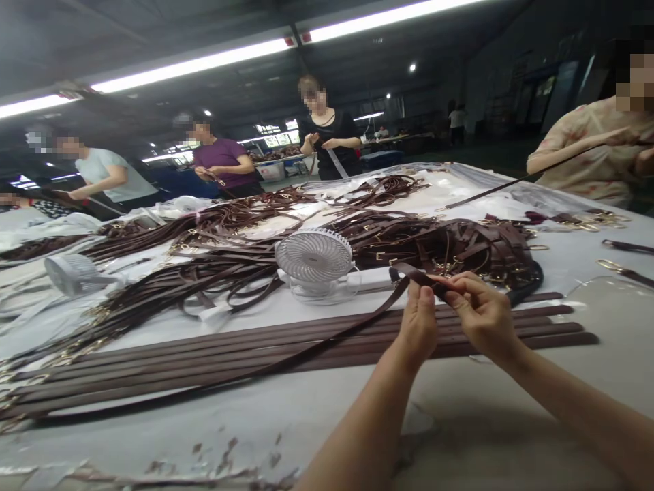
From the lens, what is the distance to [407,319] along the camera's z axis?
26.1 cm

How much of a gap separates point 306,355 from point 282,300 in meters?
0.205

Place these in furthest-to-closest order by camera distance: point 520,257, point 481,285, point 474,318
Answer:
point 520,257, point 481,285, point 474,318

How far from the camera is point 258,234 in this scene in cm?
102.8

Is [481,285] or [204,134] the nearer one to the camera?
[481,285]

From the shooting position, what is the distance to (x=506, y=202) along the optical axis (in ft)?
2.302

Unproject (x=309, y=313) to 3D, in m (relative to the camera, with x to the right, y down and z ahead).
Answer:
(-0.037, 0.207, 0.498)

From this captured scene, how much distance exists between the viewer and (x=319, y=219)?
3.467 ft

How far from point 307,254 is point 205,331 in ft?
1.104

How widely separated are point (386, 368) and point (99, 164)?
3084 millimetres

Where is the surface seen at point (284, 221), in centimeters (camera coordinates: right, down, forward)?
(-20.7, -15.9, 113.5)

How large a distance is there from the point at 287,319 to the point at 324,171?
1.749m

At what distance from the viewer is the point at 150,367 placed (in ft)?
1.565

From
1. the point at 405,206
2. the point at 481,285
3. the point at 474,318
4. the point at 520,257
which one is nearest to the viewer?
the point at 474,318

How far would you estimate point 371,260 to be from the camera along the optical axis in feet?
1.795

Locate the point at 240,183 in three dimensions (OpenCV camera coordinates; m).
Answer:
(-0.785, -0.764, 2.156)

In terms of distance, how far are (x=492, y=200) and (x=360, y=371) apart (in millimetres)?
871

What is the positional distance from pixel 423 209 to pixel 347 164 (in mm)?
1218

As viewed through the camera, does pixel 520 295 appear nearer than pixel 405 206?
Yes

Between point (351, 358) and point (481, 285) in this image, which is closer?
point (481, 285)

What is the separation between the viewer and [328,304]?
0.504 metres

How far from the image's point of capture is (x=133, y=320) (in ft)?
2.150

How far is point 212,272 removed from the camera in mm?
706
